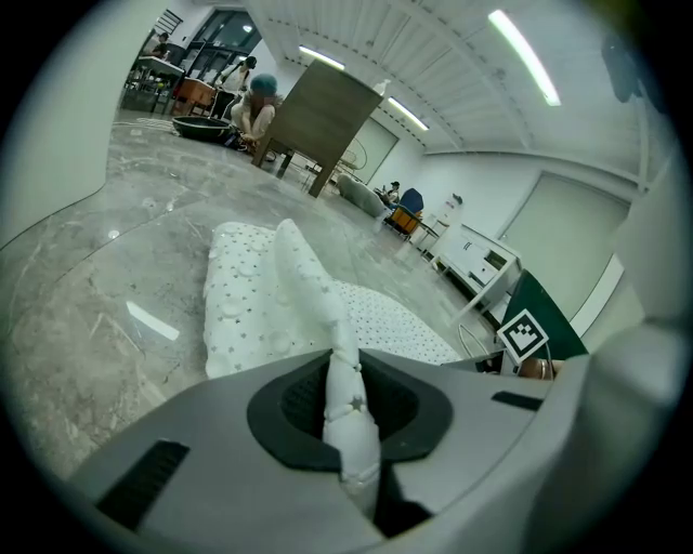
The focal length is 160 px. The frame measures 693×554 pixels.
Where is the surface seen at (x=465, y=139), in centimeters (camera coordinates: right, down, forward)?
(296.8, -329.7, 278.6)

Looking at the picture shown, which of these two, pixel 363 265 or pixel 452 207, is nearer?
pixel 363 265

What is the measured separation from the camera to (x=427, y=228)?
8.399 ft

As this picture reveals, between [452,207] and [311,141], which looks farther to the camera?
[452,207]

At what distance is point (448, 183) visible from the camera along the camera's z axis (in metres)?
3.309

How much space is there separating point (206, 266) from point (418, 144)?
6787 mm

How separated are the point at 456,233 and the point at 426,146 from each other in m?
4.653

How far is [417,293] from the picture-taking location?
0.612 m

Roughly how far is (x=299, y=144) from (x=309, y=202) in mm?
399

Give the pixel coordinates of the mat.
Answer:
(326, 314)

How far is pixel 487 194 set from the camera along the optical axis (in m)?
2.287

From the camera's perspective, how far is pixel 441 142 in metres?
3.634

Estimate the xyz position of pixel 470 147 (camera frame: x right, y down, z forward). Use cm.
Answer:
(301.3, -299.7, 274.4)

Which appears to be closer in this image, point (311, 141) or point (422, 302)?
point (422, 302)

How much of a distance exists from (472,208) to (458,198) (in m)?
0.366

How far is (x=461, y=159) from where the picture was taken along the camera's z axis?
3123 mm

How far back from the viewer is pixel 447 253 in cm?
214.3

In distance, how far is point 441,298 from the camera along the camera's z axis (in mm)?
829
